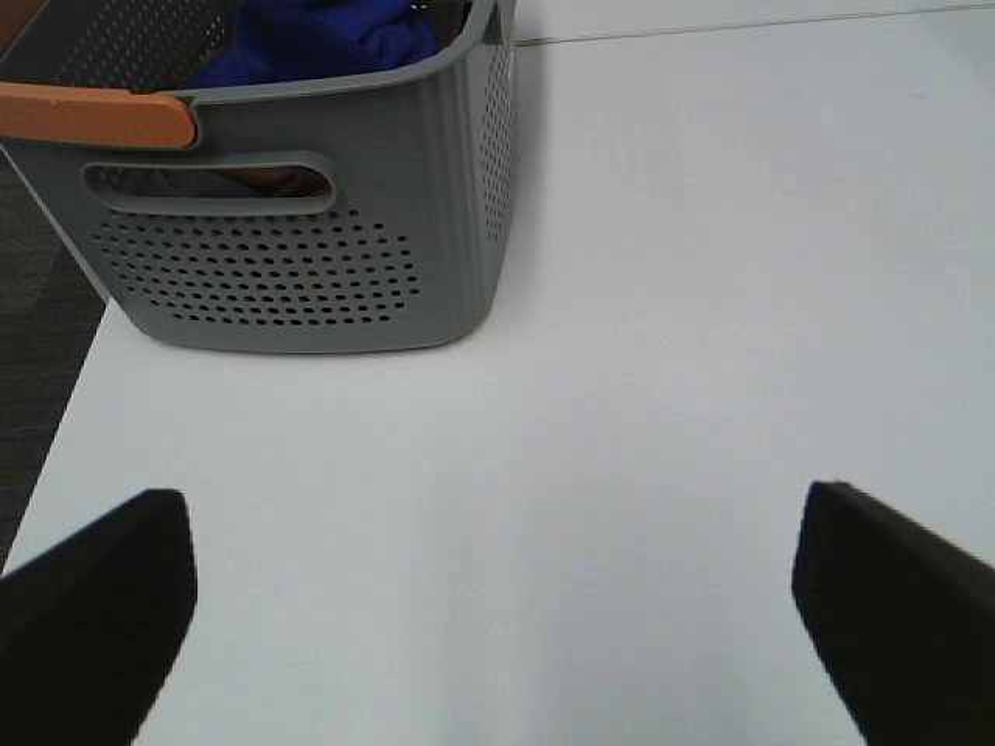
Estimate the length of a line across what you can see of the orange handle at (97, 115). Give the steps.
Real size ~ 2.5 cm
Endpoints: (96, 145), (99, 89)
Size in pixels = sqrt((99 - 96)**2 + (145 - 89)**2) = 56 px
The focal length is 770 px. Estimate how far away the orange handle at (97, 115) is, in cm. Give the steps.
Depth = focal length * real size / size in pixels = 770 * 2.5 / 56 = 34.4 cm
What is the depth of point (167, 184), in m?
0.394
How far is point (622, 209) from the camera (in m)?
0.546
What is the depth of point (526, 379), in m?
0.456
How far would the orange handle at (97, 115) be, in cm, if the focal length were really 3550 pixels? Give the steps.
Depth = focal length * real size / size in pixels = 3550 * 2.5 / 56 = 158.5 cm
